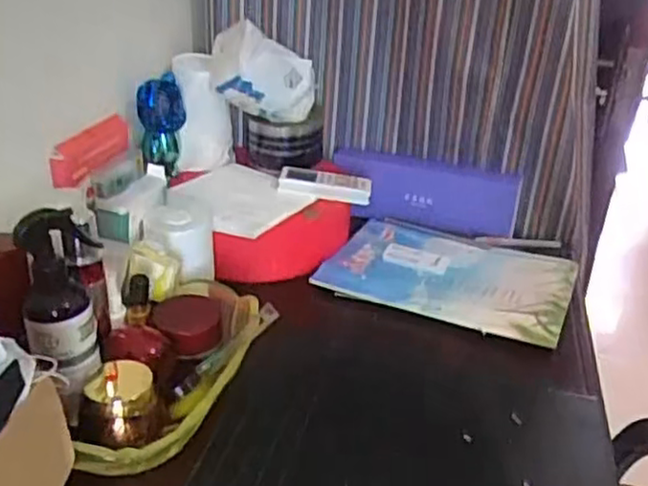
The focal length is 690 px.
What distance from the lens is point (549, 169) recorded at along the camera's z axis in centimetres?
97.0

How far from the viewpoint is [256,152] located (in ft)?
3.099

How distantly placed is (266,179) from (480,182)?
0.982 feet

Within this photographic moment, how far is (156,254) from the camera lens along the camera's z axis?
710 mm

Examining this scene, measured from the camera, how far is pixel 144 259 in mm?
706

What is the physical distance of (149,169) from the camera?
0.821 metres

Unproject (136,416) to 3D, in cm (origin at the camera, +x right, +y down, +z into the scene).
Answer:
(-15.5, 14.4, 57.4)

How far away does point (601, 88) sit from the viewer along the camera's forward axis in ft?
3.813

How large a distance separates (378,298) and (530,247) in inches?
10.49

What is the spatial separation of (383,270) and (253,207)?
0.184 meters

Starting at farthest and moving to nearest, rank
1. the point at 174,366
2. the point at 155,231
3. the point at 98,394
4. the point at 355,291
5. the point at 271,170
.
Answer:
the point at 271,170
the point at 355,291
the point at 155,231
the point at 174,366
the point at 98,394

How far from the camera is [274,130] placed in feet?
3.030

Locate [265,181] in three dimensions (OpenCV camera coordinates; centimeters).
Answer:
(-7.7, -8.2, 91.9)

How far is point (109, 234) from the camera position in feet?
2.397

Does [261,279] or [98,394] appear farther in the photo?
[261,279]

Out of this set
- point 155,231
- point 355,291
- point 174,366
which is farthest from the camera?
point 355,291

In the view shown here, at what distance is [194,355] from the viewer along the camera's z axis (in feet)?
2.181

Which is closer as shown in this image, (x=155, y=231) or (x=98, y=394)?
(x=98, y=394)

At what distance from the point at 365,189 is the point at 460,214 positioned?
0.532 ft

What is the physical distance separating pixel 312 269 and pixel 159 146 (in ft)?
0.840

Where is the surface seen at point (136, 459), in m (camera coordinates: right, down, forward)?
(-0.144, 0.166, 0.530)

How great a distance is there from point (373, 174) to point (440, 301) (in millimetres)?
233

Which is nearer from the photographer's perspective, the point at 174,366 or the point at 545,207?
the point at 174,366
